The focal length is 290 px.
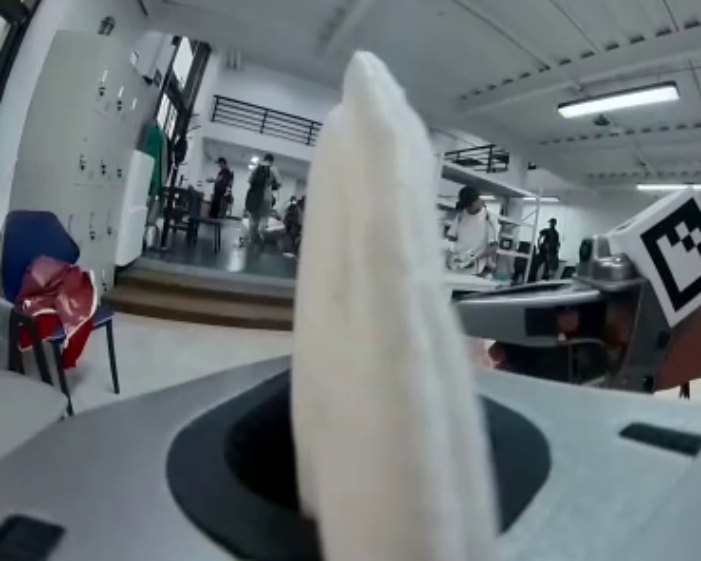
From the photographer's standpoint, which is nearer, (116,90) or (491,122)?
(116,90)

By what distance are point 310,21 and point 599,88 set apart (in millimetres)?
2971

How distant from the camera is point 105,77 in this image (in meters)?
1.080

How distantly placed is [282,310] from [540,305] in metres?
2.650

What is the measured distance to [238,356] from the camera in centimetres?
196.3

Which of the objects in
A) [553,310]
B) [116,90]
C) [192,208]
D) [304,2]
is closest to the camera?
[553,310]

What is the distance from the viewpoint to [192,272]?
267.9 centimetres

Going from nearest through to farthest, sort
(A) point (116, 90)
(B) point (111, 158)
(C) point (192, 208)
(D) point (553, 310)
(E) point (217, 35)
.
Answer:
(D) point (553, 310) < (A) point (116, 90) < (B) point (111, 158) < (E) point (217, 35) < (C) point (192, 208)

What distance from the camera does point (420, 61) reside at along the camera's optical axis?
2.482 metres

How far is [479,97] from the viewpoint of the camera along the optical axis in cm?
289.3

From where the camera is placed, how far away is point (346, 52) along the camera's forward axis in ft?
8.216

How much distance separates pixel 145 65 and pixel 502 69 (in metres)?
3.918

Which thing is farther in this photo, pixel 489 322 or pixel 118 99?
pixel 118 99

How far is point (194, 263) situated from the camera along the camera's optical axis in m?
2.873

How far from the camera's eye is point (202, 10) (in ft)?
6.092

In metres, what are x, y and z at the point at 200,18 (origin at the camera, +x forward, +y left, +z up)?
(1.896, 1.541, 2.511)

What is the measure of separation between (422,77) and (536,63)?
1330 mm

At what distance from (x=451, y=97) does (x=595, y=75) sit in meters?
1.878

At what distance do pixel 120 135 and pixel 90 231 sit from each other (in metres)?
0.705

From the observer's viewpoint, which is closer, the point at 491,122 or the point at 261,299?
the point at 261,299

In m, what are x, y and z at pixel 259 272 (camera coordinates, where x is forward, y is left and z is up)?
(3.158, 1.016, 0.065)

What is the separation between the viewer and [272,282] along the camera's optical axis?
3.054 meters

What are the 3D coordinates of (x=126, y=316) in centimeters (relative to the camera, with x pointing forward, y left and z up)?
(192.8, 170.4, -35.1)
